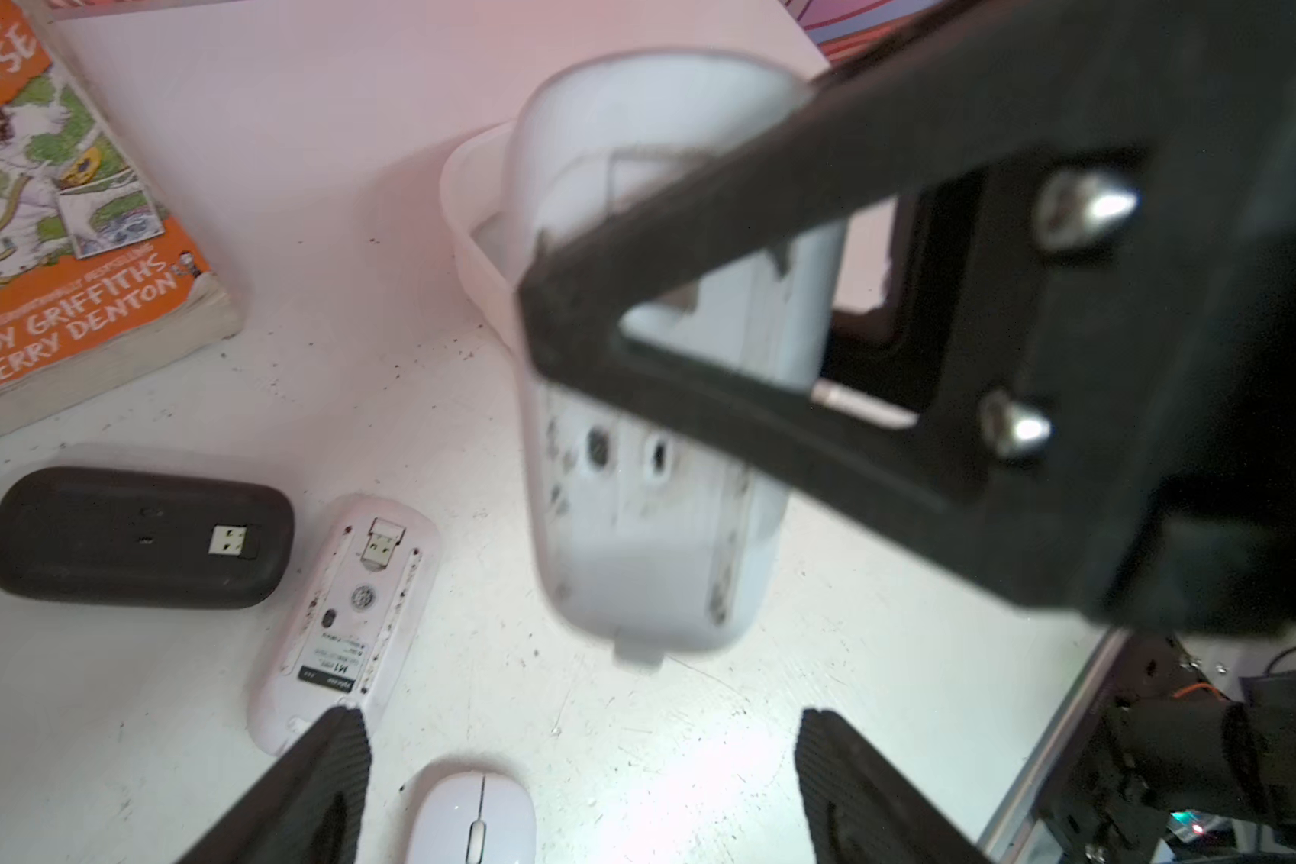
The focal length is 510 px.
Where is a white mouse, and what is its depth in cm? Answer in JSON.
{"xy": [472, 844], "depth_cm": 22.3}
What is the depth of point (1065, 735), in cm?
35.3
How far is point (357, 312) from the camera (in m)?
0.311
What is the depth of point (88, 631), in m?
0.229
